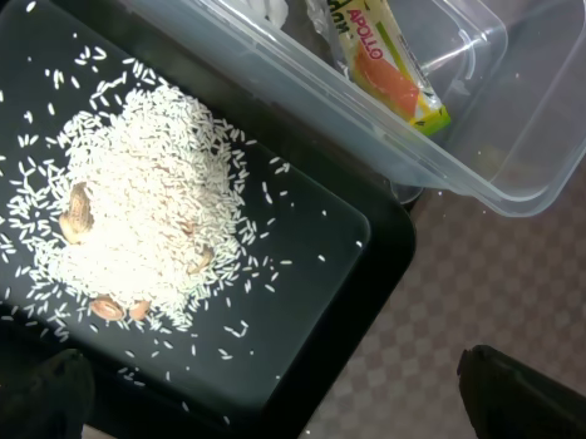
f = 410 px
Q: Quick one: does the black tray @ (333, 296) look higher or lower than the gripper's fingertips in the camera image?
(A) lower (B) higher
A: (B)
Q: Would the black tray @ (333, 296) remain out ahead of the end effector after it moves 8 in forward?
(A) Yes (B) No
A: (B)
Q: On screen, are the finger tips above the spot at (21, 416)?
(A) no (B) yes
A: (B)
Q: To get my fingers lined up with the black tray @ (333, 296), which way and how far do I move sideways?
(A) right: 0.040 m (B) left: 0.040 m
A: (A)
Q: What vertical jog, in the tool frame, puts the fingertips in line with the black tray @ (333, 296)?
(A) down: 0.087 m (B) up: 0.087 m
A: (A)
